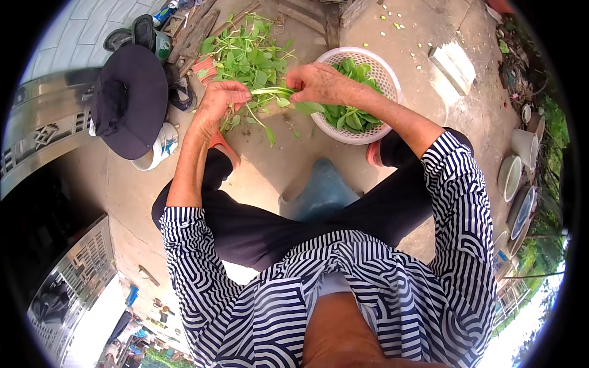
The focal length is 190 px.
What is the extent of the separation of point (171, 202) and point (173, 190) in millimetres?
20

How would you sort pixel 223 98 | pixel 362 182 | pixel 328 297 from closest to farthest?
pixel 328 297 < pixel 223 98 < pixel 362 182

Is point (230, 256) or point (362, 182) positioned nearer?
point (230, 256)

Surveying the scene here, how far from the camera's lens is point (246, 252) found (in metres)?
0.390

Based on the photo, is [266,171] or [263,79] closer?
[263,79]

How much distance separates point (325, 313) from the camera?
17.4 cm

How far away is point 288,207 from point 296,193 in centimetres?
12.6

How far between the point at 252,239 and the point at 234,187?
0.415 m

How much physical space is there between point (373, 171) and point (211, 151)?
0.599 meters

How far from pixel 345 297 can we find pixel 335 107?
52.4 cm

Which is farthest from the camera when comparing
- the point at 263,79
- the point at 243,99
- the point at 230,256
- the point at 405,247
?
the point at 405,247

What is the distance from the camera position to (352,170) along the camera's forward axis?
685 mm

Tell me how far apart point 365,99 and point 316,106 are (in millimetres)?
147

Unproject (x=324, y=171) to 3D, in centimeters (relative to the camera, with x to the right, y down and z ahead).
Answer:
(11.9, -6.0, 60.0)

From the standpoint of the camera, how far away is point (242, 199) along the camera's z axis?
30.78 inches

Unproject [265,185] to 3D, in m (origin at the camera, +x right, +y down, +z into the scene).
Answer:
(-0.084, -0.017, 0.741)

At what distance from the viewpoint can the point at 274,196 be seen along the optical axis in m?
0.753

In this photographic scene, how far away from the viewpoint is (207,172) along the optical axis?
490mm

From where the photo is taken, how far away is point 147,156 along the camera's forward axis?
634mm

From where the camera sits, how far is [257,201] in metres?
0.773

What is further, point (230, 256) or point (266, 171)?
point (266, 171)

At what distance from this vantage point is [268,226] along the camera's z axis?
1.319ft

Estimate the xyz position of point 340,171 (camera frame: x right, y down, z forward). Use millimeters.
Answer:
(200, -70, 689)
